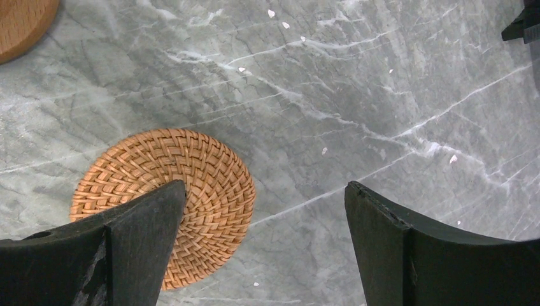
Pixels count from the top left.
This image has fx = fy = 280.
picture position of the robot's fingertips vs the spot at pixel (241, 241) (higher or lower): Higher
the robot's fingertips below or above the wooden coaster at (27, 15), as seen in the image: Below
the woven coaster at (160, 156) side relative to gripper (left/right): Left
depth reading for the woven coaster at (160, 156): 14.4 cm
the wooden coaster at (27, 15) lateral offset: Left by 9.4 cm
